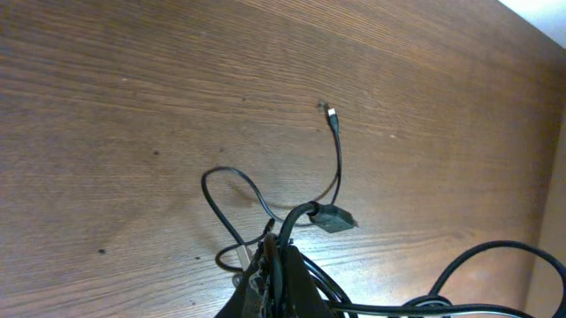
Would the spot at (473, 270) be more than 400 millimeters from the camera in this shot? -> Yes
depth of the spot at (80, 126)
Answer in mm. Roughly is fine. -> 206
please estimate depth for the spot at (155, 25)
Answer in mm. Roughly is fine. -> 223
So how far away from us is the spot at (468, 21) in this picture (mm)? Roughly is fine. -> 446
